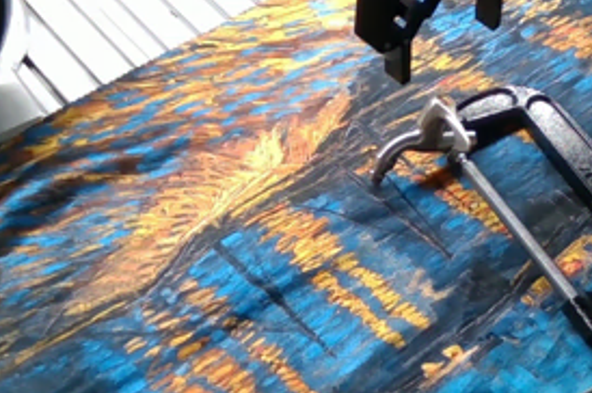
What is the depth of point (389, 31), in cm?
67.5
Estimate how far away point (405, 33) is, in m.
0.687
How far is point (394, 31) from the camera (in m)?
0.686
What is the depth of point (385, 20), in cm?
66.4
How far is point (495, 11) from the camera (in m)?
0.749
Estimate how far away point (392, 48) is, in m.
0.698
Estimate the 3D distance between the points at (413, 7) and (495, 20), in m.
0.099
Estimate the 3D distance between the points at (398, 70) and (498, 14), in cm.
9.4
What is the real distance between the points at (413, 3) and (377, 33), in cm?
3.4
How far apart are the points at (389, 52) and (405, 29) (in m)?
0.025
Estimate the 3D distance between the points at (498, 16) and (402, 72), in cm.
9.3
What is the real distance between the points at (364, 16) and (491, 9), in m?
0.120
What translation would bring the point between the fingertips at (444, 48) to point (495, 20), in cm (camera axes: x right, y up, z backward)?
3.9, 2.2, -0.5
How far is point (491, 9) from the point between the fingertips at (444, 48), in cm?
4.7
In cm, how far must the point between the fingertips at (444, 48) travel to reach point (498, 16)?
4.8
